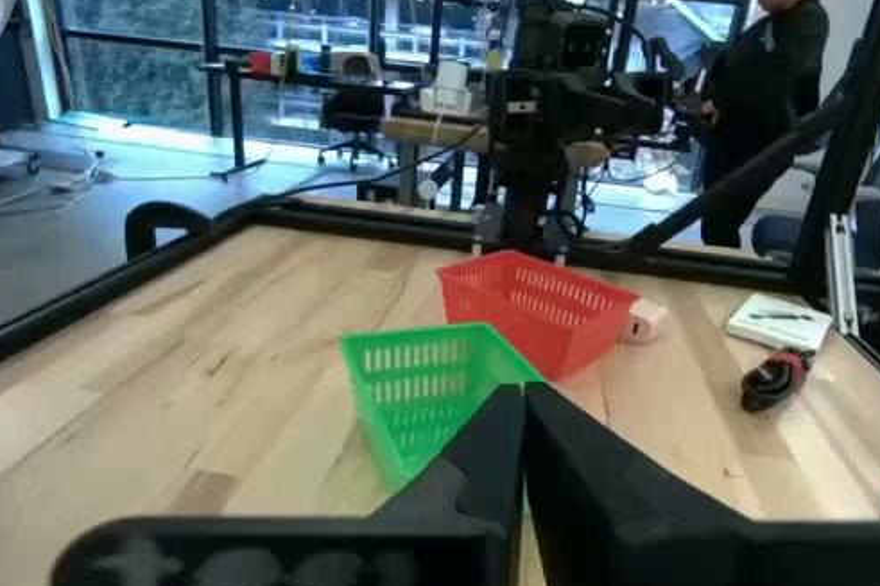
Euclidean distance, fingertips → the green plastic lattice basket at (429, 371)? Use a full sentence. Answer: The green plastic lattice basket at (429, 371) sits 29.8cm from the gripper's fingertips.
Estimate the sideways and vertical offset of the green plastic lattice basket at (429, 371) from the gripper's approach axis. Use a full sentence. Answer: The in-plane displacement from the gripper axis to the green plastic lattice basket at (429, 371) amounts to 4.3cm to the left and 12.3cm down.
